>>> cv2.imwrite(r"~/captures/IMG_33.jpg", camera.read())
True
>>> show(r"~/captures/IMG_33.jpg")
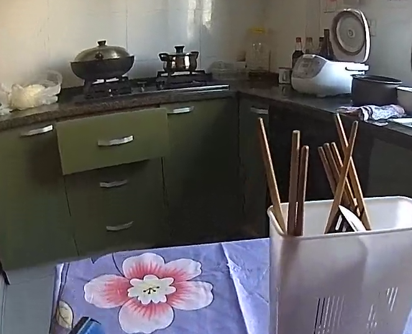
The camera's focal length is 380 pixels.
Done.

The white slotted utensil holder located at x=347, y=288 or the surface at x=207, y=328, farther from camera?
the surface at x=207, y=328
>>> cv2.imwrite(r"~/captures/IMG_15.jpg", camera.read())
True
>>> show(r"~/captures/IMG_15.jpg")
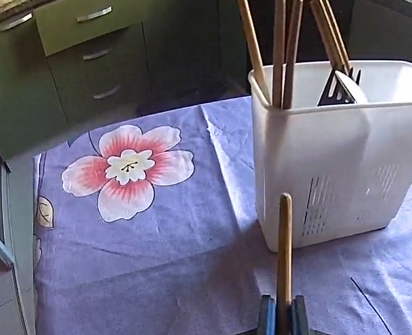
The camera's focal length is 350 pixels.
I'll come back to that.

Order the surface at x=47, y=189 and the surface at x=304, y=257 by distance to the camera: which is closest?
the surface at x=304, y=257
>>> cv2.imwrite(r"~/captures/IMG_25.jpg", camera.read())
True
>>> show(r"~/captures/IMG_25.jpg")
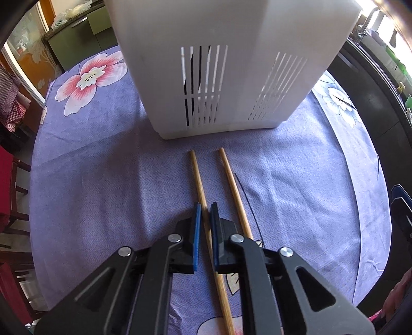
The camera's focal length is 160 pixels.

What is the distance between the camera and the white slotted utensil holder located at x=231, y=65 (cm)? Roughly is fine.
approximately 7 cm
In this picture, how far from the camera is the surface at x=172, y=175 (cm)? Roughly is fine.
approximately 14 cm
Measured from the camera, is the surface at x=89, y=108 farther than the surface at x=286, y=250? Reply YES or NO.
YES
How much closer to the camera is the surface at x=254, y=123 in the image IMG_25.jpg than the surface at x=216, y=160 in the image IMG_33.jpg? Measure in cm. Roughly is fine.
175 cm
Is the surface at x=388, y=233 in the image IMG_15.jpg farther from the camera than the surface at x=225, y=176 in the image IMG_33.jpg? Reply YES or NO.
NO
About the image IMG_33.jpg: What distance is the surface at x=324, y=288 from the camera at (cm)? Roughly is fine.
approximately 29 cm
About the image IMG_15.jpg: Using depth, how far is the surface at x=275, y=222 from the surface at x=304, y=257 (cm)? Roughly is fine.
approximately 5 cm
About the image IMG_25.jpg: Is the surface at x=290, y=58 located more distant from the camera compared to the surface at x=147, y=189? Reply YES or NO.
NO
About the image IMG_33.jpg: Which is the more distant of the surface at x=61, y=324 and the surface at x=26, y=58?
the surface at x=26, y=58
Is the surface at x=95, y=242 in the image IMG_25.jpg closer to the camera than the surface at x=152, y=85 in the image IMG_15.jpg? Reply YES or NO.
YES
